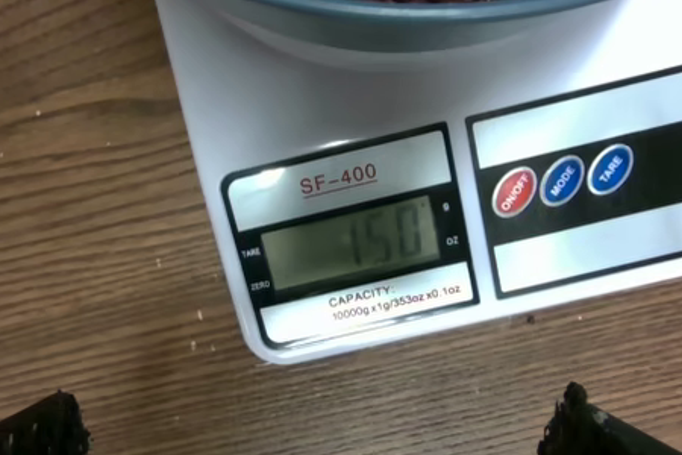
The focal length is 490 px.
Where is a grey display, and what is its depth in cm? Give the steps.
Pixel: (379, 240)
Endpoints: (271, 265), (433, 227)
Size in the image = √((433 - 271)² + (265 - 227)²) = 166 px
Physical size ≈ 5.0 cm
Distance from the camera = focal length × physical size / size in the image = 490 × 5.0 / 166 = 14.8 cm
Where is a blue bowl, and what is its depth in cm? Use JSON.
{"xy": [400, 21], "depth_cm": 6.4}
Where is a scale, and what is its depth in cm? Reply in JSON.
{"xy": [453, 188], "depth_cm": 14.6}
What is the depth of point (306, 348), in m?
0.155
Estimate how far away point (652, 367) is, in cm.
16.8
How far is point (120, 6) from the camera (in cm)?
16.3
